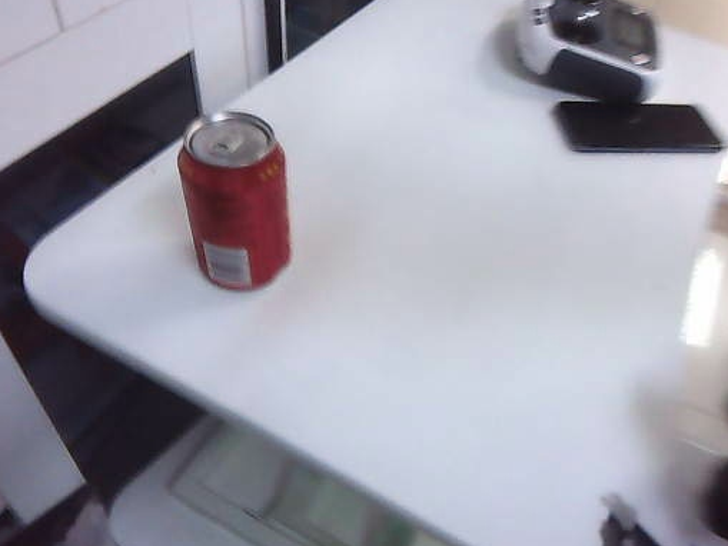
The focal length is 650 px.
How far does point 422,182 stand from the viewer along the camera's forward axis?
0.555 meters

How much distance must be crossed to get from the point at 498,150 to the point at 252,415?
33.5 centimetres

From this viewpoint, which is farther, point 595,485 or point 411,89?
point 411,89

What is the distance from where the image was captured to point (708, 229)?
534mm

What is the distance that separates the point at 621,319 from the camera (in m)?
0.466

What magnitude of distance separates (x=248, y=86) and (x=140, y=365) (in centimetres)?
36.7

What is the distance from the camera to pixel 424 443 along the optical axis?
0.393 metres

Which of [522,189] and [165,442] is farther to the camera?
[165,442]

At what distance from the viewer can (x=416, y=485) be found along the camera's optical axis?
0.376 meters

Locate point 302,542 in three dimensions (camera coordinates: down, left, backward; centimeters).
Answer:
(29.5, 6.6, -72.7)

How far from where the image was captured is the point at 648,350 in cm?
44.8

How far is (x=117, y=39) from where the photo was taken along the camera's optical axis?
0.514 m

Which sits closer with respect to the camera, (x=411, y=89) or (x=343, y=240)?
(x=343, y=240)

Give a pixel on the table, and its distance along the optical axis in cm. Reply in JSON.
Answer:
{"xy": [485, 299], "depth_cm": 47.0}

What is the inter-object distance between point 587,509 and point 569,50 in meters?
0.443

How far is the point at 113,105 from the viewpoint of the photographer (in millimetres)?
540

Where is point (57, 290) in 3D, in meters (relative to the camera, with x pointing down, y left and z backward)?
(0.012, 0.206, -0.459)

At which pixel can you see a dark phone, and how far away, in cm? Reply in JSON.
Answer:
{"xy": [638, 126], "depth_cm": 61.4}

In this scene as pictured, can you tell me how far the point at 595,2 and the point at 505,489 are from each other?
55.5 centimetres
